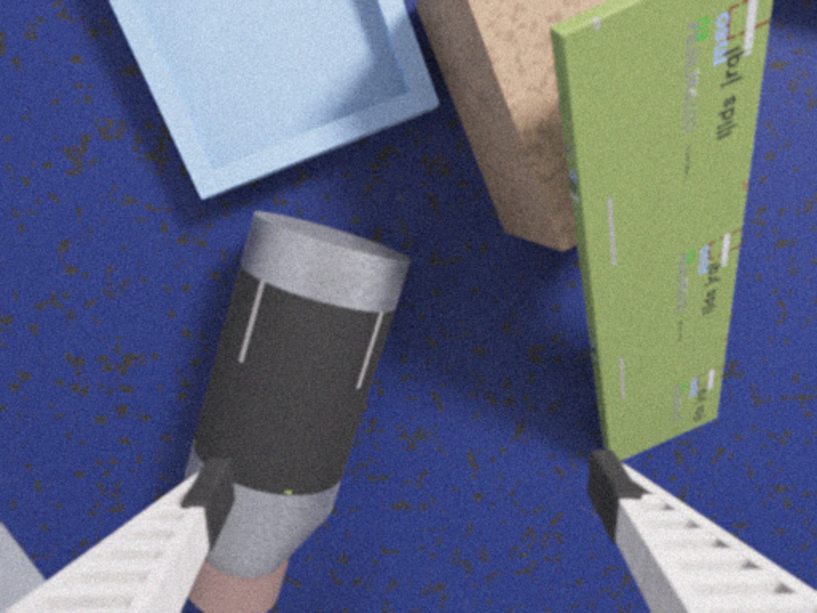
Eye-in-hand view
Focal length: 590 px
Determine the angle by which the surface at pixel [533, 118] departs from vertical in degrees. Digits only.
90
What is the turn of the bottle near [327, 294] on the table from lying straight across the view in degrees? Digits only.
72
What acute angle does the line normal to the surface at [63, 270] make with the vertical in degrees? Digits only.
0
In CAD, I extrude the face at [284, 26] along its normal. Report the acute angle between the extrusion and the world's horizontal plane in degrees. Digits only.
90
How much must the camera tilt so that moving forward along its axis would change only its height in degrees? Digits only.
13
